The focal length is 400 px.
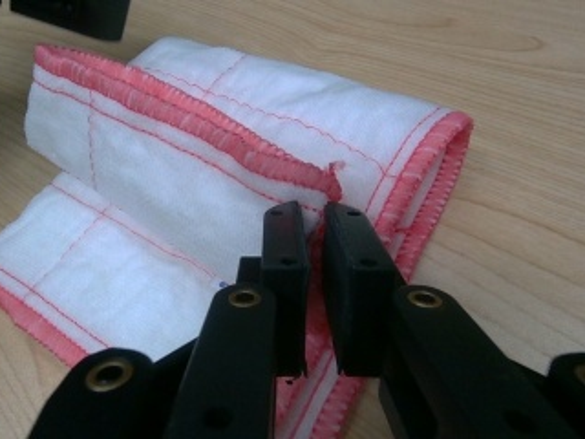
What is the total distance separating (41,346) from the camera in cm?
13.2

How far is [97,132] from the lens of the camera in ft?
0.404

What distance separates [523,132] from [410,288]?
11.9 cm

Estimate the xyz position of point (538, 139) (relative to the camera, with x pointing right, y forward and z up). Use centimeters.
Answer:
(9.4, 15.7, 3.1)

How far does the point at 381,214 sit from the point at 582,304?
6.6 cm

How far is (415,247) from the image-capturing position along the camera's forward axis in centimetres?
13.4

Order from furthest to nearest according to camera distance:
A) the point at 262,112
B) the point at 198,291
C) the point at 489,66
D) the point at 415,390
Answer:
the point at 489,66, the point at 262,112, the point at 198,291, the point at 415,390

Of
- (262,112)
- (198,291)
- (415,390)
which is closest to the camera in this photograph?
(415,390)

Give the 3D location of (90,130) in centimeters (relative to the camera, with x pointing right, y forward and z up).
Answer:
(-6.5, 12.4, 2.9)

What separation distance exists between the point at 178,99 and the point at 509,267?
0.376 ft

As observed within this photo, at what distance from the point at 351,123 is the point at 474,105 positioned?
0.230 feet

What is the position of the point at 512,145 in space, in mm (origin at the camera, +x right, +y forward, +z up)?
(85, 157, 29)

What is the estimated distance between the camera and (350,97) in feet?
0.454

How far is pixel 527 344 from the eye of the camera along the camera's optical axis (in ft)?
0.386

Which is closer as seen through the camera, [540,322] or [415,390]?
[415,390]

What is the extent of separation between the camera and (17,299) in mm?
140

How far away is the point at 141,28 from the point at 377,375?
239 mm

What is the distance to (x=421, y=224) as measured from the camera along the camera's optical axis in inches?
5.46

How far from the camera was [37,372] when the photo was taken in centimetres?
12.8

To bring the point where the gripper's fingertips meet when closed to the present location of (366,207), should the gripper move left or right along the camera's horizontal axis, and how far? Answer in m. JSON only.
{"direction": "right", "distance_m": 0.020}

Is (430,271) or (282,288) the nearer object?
(282,288)

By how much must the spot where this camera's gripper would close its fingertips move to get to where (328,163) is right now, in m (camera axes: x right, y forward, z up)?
(0.009, 0.017, 0.025)

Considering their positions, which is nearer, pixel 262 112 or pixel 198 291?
pixel 198 291

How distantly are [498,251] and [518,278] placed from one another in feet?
0.035

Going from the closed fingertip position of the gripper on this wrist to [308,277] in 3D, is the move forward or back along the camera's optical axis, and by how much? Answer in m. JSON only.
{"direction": "back", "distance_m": 0.039}

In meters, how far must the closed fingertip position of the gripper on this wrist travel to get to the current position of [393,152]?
0.042

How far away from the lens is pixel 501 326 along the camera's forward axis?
0.398 feet
